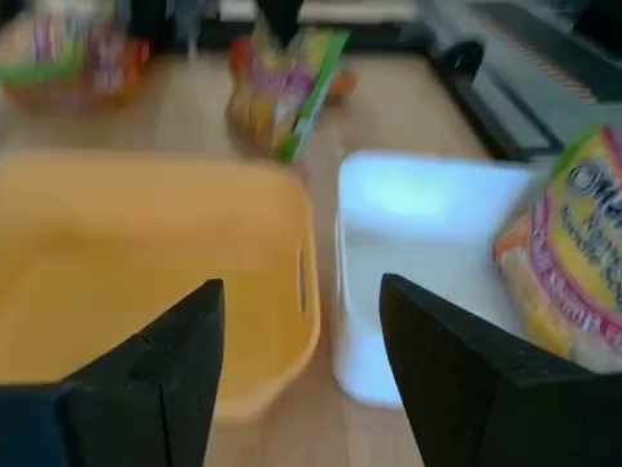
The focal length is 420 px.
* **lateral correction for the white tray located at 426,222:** Right.
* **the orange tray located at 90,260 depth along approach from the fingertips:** 18.6 cm.
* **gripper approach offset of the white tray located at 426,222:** 21.7 cm.
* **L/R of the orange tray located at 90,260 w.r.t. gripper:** Left.
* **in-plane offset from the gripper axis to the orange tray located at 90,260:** 13.3 cm to the left, 7.1 cm down.
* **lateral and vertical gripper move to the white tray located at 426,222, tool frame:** 12.3 cm to the right, 5.2 cm down.
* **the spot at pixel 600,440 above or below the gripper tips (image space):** Below.
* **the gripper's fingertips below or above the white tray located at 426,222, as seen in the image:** Below.
